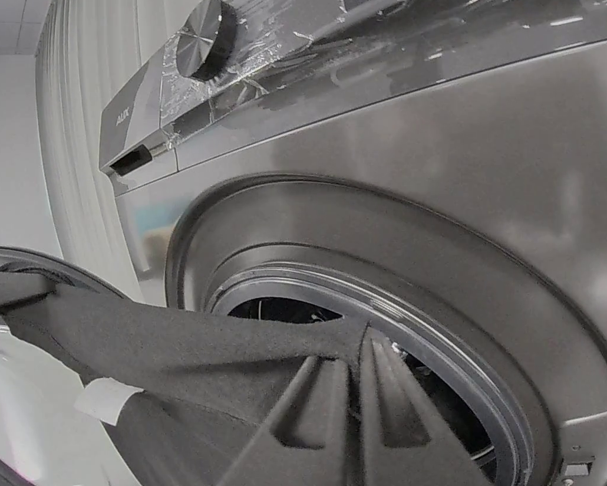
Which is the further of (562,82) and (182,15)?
(182,15)

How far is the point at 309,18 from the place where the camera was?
0.130m

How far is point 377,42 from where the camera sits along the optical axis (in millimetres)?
117

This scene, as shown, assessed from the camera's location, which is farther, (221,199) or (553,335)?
(221,199)

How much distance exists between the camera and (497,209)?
118mm

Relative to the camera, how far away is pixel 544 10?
0.237 ft

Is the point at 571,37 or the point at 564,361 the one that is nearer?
the point at 571,37

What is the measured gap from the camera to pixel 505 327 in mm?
142

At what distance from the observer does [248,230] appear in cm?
23.8

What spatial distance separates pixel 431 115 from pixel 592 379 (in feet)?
0.545

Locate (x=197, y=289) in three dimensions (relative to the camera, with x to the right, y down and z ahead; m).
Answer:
(-0.112, 0.051, 0.327)

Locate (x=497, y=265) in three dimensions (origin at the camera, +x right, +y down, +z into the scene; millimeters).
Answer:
(92, 14, 131)

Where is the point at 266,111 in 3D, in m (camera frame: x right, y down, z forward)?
(-0.024, -0.078, 0.173)

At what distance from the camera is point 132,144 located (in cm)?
28.8

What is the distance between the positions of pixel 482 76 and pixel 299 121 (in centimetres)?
9.9

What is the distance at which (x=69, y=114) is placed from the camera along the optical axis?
1.688m

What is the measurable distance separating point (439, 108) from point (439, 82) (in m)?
0.011

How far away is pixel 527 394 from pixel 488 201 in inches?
4.95

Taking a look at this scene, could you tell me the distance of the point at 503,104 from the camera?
99 mm

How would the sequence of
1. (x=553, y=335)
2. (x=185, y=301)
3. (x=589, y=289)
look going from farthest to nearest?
(x=185, y=301)
(x=553, y=335)
(x=589, y=289)

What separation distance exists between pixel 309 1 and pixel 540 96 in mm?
125

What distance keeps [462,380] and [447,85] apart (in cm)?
16.5

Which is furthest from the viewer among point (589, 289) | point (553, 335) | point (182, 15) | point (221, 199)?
point (182, 15)
